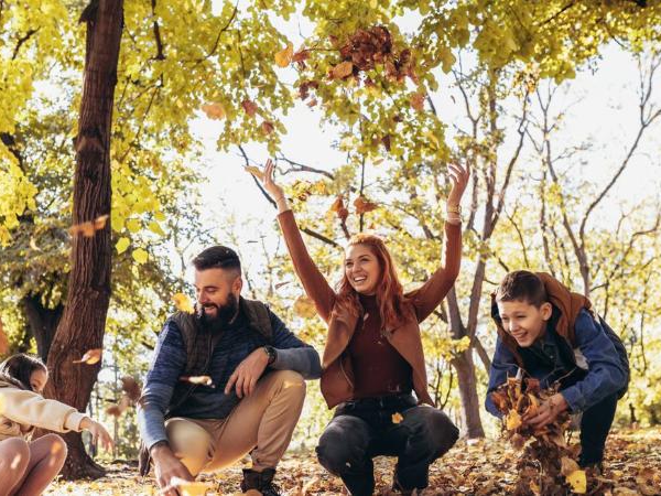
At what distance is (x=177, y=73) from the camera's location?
795cm

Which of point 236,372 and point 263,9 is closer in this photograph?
point 236,372

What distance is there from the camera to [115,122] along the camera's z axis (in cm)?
830

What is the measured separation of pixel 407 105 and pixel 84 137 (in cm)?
330

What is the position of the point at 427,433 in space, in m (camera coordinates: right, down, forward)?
(0.51, 0.97, 3.71)

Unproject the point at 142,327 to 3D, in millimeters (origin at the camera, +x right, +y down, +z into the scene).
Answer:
(-5318, 2262, 19642)

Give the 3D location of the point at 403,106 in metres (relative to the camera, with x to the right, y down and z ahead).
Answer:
(0.77, -1.49, 7.46)

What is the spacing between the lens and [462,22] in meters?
5.76

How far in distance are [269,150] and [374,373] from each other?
475 centimetres

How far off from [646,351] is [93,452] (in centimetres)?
2662

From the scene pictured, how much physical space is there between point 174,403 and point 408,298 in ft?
4.84

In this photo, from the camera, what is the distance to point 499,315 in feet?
12.4

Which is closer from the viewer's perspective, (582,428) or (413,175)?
(582,428)

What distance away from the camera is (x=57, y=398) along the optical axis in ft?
22.2

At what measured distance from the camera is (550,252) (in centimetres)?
2552

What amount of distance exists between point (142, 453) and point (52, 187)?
45.2ft

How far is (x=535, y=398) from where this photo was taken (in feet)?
10.4

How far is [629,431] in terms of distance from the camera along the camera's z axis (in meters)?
14.6

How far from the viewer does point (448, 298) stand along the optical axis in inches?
631

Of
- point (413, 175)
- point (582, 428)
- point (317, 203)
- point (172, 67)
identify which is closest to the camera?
point (582, 428)

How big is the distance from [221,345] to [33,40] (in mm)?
8282

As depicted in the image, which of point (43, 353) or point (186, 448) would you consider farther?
point (43, 353)

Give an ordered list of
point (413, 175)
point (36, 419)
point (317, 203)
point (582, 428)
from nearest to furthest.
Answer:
point (36, 419) < point (582, 428) < point (413, 175) < point (317, 203)
